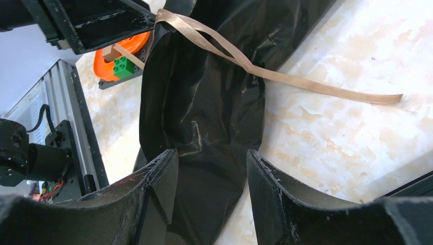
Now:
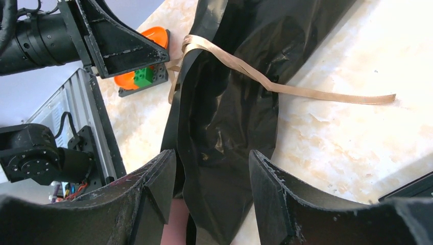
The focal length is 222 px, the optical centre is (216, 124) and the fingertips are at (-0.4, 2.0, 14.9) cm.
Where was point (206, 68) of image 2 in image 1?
[182, 56]
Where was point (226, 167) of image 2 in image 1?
[204, 164]
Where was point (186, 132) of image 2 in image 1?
[157, 125]
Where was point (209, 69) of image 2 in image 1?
[186, 58]
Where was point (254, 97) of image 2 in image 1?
[238, 87]
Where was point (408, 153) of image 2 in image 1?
[408, 150]
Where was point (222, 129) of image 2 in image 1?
[199, 122]
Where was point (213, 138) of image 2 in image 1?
[189, 132]
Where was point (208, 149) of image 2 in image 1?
[184, 145]
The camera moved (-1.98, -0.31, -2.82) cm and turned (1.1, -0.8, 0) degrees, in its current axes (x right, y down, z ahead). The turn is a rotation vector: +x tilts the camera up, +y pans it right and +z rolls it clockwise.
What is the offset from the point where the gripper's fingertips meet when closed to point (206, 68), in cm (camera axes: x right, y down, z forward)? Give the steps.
Same point in image 1: (182, 56)
Lens distortion: small
Corrected for the turn = (182, 56) rotated by (-1.1, 0.8, 0) degrees = (185, 61)
Parallax in x = 185 - 206 = -21 px
Pixels from centre = 185 - 216 = -31 px
Depth = (focal length · move right - pixels from centre · move ahead) / parallax = (222 · (-1.98) - (-31) · (-2.82)) / (-21) = (-439.56 - 87.42) / (-21) = -526.98 / (-21) = 25.1 cm
Right of the camera = (x - centre x) · depth / focal length = (206 - 216) · 25.1 / 222 = -1.1 cm
Down from the camera = (y - centre y) · depth / focal length = (68 - 124) · 25.1 / 222 = -6.3 cm
Offset = (right, down, depth) - fingertips = (-1.1, -6.3, 25.1) - (-0.4, 2.0, 14.9) = (-0.7, -8.3, 10.2) cm
Between the fingers? no
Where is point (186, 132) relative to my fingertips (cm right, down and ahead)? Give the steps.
Same point in image 1: (157, 125)
Lens distortion: small
Corrected for the turn = (157, 125) rotated by (-1.1, 0.8, 0) degrees = (160, 129)
Parallax in x = 160 - 186 = -26 px
Pixels from centre = 160 - 216 = -56 px
Depth = (focal length · move right - pixels from centre · move ahead) / parallax = (222 · (-1.98) - (-56) · (-2.82)) / (-26) = (-439.56 - 157.92) / (-26) = -597.48 / (-26) = 23.0 cm
Right of the camera = (x - centre x) · depth / focal length = (186 - 216) · 23.0 / 222 = -3.1 cm
Down from the camera = (y - centre y) · depth / focal length = (132 - 124) · 23.0 / 222 = 0.8 cm
Offset = (right, down, depth) - fingertips = (-3.1, 0.8, 23.0) - (-0.4, 2.0, 14.9) = (-2.7, -1.2, 8.1) cm
Between the fingers? no
